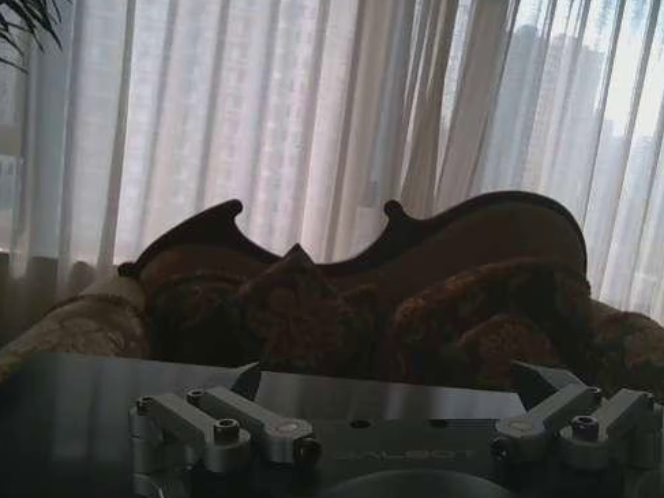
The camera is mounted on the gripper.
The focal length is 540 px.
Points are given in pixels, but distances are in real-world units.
straight-line distance point (153, 216) to point (541, 19): 2.04 metres
point (541, 19) z distance from camera: 2.53 metres
depth to point (48, 89): 2.30 metres
point (528, 74) to point (48, 89) dist: 2.16 metres
range to point (528, 74): 2.56 metres
